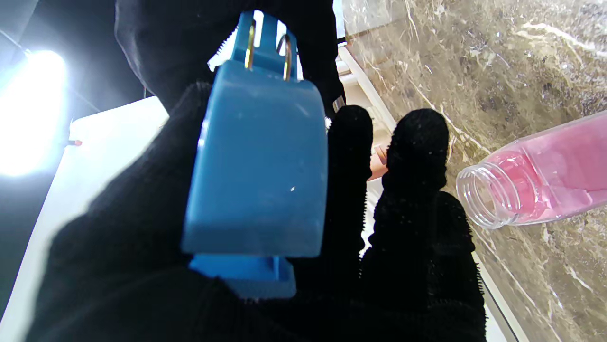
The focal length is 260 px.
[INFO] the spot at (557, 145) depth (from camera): 16.1 cm.
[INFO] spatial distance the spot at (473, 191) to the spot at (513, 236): 24.6 cm.
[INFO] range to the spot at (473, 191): 19.2 cm.
